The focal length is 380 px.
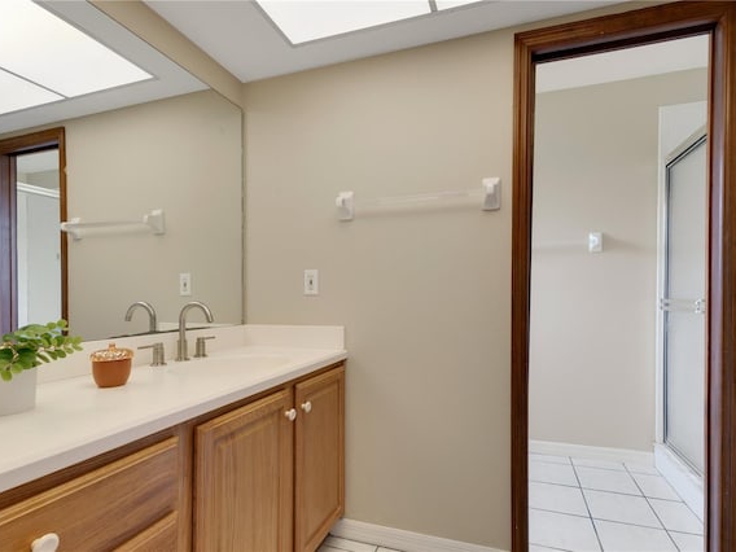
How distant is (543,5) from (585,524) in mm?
2243

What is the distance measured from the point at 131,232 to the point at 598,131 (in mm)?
2702

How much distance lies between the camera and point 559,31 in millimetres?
1444

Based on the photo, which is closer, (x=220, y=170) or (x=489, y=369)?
(x=489, y=369)

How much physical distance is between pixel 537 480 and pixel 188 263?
225 cm

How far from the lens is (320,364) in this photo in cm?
150

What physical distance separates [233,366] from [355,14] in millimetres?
1493

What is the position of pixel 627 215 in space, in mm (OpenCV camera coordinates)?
(1648, -382, 2366)

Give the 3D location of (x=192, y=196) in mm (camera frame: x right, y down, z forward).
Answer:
(-818, -372, 1786)

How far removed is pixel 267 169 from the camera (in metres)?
1.92

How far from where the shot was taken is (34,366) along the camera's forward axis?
867 millimetres

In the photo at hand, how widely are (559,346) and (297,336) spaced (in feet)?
5.78

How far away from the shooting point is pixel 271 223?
190 cm

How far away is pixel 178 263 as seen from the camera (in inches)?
67.4

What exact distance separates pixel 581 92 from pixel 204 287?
261cm

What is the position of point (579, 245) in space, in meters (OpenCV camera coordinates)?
(1.39, -0.20, 2.46)

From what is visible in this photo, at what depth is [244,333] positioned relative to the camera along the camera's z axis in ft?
6.30

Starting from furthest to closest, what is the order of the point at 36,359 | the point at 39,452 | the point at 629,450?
the point at 629,450
the point at 36,359
the point at 39,452

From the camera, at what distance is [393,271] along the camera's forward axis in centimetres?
168

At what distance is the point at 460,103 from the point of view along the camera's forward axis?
1592mm

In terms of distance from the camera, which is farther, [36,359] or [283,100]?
[283,100]

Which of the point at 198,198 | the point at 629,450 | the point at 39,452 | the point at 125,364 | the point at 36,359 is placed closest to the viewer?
the point at 39,452

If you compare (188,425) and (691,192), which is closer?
(188,425)
